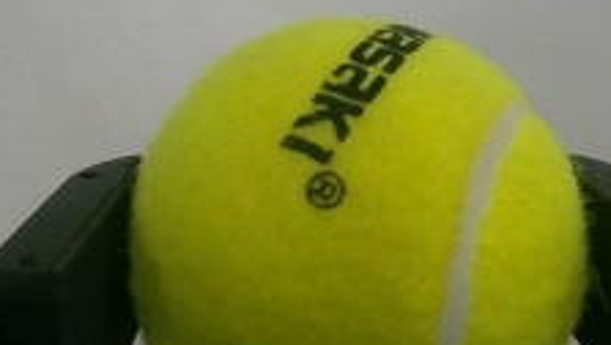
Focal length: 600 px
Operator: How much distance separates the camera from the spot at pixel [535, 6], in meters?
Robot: That's 0.178 meters.
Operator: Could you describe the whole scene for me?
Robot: A bright yellow-green fuzzy tennis ball fills most of the view, with dark lettering and a pale curved seam on its surface. Dark gripper parts show on either side of it, and the background is a plain grey surface.
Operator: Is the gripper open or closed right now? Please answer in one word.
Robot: Open
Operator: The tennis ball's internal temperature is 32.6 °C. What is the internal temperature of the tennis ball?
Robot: The tennis ball's internal temperature is 32.6 °C.
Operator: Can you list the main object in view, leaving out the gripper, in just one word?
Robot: Ball
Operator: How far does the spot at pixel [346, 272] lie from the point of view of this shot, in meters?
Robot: It's roughly 0.068 meters from the lens.
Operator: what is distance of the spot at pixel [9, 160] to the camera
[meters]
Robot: The spot at pixel [9, 160] sits about 0.186 meters away.
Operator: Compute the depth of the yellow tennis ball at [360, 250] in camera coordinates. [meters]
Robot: About 0.068 meters.
